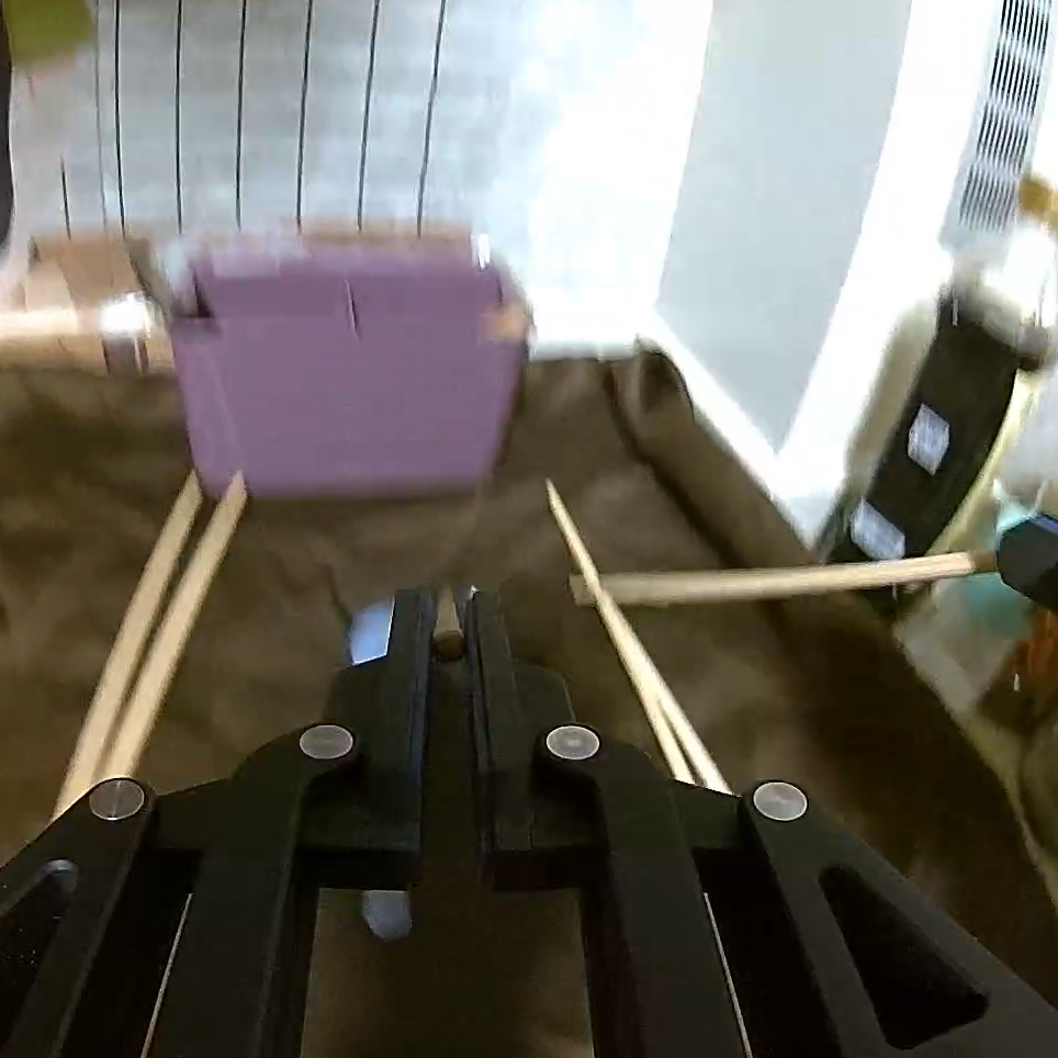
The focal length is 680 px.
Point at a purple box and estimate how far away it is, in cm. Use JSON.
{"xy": [351, 366], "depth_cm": 33.8}
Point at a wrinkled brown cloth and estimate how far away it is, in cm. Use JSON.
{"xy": [418, 1009], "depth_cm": 16.9}
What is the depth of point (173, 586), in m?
0.311
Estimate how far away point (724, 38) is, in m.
0.374
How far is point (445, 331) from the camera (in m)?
0.336
